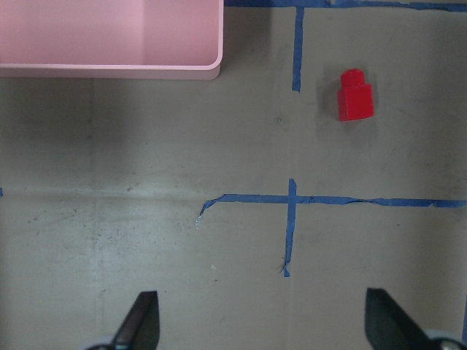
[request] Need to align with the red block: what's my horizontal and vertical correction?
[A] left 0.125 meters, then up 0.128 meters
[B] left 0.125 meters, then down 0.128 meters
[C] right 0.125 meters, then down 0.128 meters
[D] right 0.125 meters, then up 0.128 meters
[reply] [D] right 0.125 meters, then up 0.128 meters
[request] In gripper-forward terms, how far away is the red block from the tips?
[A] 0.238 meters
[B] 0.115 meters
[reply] [A] 0.238 meters
